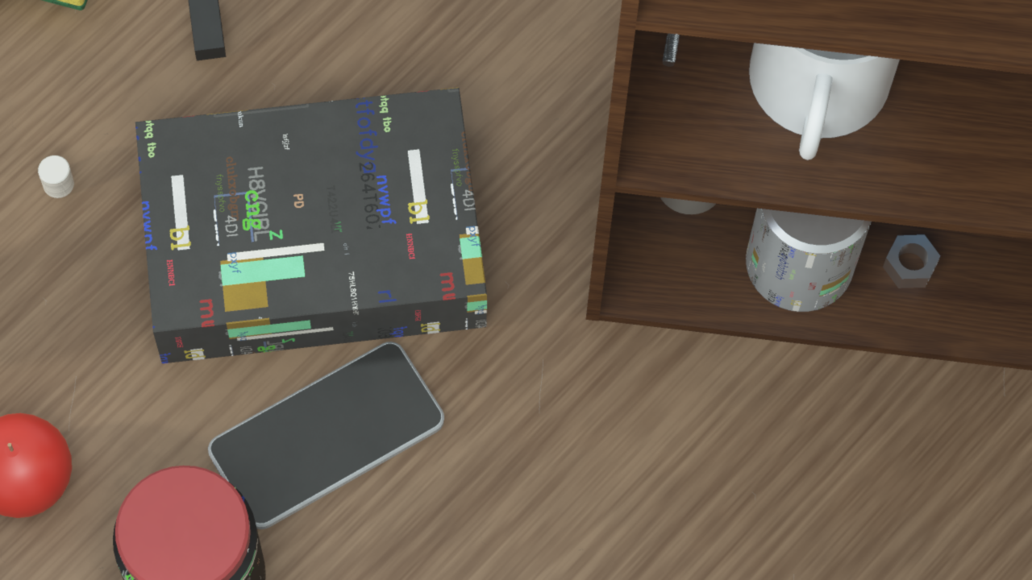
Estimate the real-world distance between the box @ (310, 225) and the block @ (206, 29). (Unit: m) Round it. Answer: approximately 0.2 meters
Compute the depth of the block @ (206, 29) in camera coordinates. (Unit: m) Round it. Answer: approximately 2.0 meters
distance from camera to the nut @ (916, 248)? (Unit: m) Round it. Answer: approximately 1.9 meters
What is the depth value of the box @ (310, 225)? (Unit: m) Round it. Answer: approximately 1.9 meters
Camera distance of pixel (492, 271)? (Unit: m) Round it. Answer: approximately 1.9 meters
